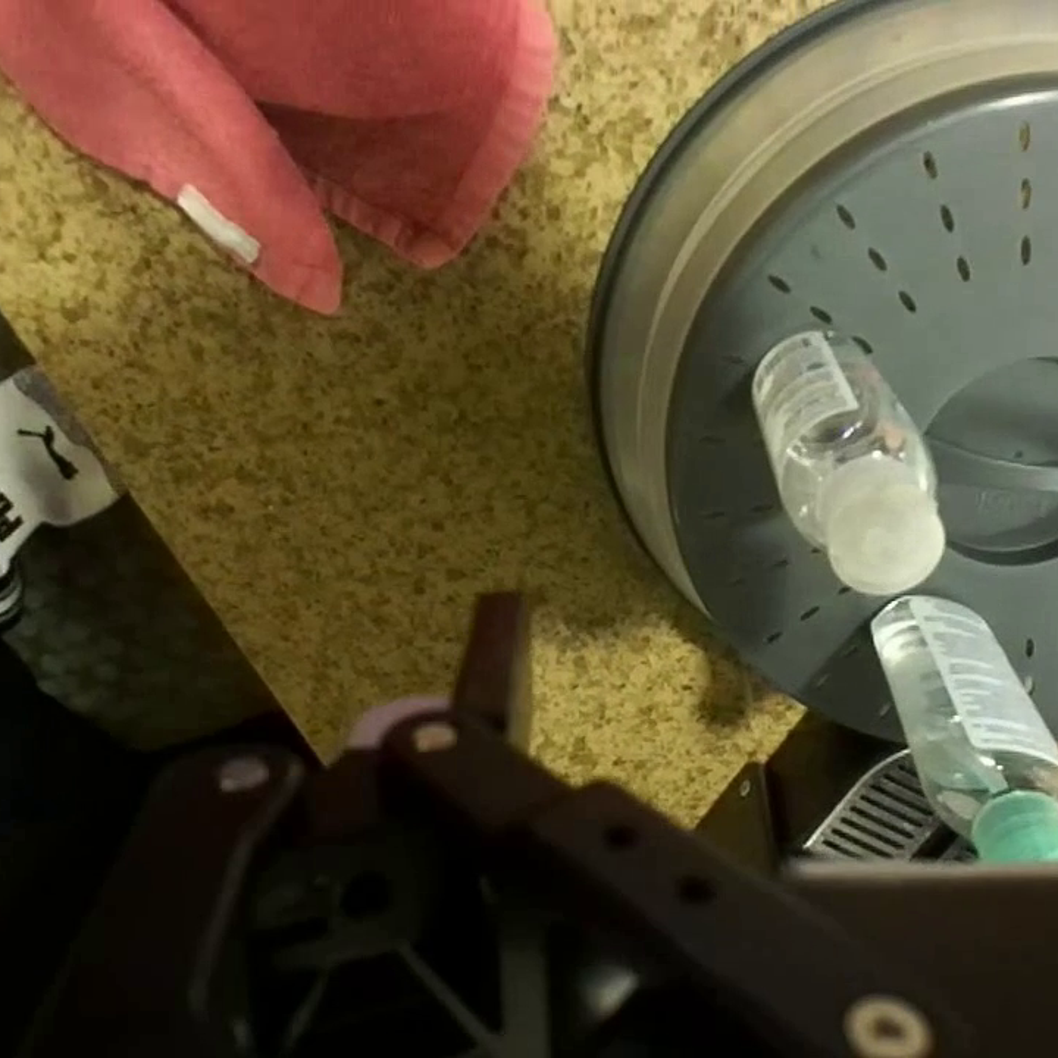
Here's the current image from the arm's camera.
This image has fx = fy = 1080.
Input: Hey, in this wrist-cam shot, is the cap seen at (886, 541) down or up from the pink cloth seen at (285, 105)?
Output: down
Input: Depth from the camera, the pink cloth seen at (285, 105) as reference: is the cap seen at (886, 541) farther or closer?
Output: closer
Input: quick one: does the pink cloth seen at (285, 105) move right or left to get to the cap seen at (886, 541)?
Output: right
